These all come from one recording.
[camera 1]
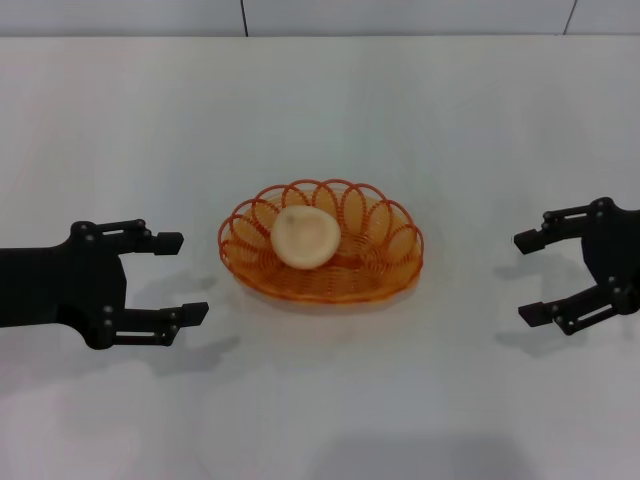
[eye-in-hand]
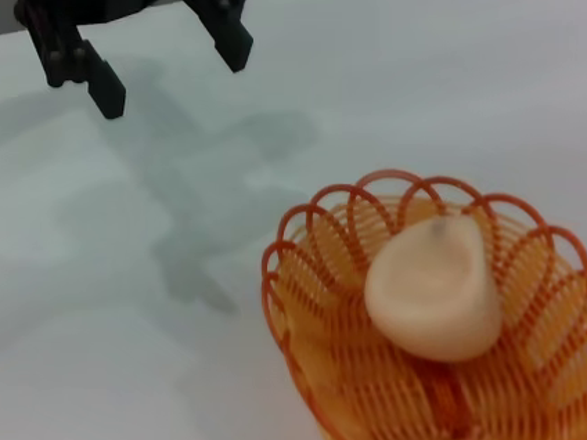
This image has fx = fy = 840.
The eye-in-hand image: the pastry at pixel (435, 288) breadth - 5.4 cm.
